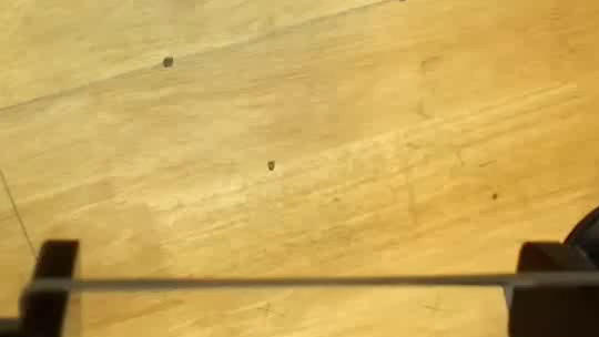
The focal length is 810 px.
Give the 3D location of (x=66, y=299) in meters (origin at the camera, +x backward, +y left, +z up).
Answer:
(-0.128, 0.038, -0.022)

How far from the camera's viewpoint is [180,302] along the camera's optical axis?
0.494 metres

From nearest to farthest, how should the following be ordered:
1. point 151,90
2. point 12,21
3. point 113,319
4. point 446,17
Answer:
point 12,21, point 151,90, point 446,17, point 113,319

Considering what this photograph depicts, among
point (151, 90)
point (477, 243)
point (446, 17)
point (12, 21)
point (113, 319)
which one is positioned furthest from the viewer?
point (477, 243)

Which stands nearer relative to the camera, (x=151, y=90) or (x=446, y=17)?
(x=151, y=90)

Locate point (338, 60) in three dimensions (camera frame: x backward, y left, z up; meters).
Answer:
(-0.449, -0.020, 0.058)

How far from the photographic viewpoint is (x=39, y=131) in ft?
1.363

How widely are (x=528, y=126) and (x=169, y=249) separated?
0.724ft

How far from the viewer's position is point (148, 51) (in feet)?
1.358

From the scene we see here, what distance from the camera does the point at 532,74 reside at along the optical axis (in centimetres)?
49.0

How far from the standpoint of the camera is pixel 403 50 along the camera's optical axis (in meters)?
0.458

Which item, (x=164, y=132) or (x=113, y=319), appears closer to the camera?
(x=164, y=132)

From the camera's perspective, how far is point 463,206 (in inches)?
20.46

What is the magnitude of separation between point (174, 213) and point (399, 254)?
14.6 centimetres

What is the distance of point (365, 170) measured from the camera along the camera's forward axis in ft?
1.597

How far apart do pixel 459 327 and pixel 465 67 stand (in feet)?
0.601

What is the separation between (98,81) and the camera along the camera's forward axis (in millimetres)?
412

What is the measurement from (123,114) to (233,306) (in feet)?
0.489

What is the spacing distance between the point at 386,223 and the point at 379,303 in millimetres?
59

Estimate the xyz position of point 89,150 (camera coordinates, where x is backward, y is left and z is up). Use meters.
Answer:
(-0.429, 0.113, 0.010)

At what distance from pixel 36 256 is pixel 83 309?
0.049 meters

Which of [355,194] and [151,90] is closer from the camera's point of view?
[151,90]

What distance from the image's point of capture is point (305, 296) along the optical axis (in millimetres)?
517
